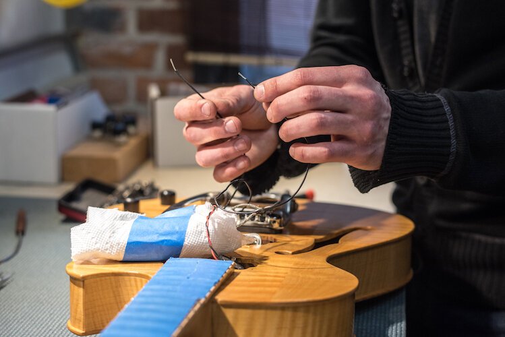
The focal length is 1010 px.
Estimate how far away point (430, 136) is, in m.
1.287
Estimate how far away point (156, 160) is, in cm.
223.2
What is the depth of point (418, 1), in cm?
153.5
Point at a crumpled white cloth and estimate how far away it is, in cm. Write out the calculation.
Location: (121, 223)
Edge pixels: (71, 236), (253, 238)
Apparent size = sqrt((253 - 71)^2 + (238 - 236)^2) = 182 px
Physical size: about 22.6 cm
Depth = focal length * physical size / apparent size = 1010 * 22.6 / 182 = 125.4 cm
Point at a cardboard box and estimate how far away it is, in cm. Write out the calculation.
Location: (104, 160)
Edge pixels: (63, 168), (147, 151)
Apparent size = sqrt((147 - 63)^2 + (168 - 151)^2) = 86 px
Physical size: about 17.7 cm
Depth = focal length * physical size / apparent size = 1010 * 17.7 / 86 = 207.9 cm
